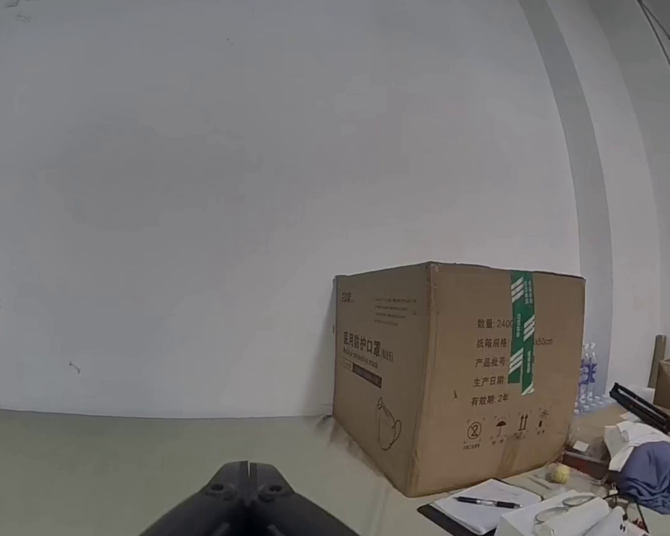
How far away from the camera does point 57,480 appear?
0.507m

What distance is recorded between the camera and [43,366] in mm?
921

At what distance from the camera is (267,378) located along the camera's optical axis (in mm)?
1184

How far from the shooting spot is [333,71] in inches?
54.14

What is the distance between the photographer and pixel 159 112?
113.8 cm

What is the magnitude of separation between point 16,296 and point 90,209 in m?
0.423

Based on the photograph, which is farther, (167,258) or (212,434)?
(167,258)

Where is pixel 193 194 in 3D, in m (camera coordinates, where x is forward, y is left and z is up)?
(1.155, 0.470, 0.261)

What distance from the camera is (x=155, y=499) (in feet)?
1.775

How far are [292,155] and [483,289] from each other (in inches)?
33.07

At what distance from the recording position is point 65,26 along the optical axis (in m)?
1.027

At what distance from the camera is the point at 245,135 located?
123.3cm

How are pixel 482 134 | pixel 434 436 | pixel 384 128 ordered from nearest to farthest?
pixel 434 436, pixel 384 128, pixel 482 134

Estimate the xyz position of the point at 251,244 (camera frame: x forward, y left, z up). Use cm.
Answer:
(120.5, 28.1, 8.1)

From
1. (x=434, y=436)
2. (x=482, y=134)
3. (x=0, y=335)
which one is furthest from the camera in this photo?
(x=482, y=134)

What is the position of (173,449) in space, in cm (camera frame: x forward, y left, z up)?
(79.0, 40.9, -47.7)

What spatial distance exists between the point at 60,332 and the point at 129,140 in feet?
2.398

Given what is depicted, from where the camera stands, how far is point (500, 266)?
156.4 cm

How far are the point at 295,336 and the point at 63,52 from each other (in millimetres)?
1496

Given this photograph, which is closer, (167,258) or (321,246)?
(167,258)

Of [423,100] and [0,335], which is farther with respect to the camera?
[423,100]

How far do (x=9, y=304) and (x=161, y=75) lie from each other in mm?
1033

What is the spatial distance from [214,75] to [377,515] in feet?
4.819
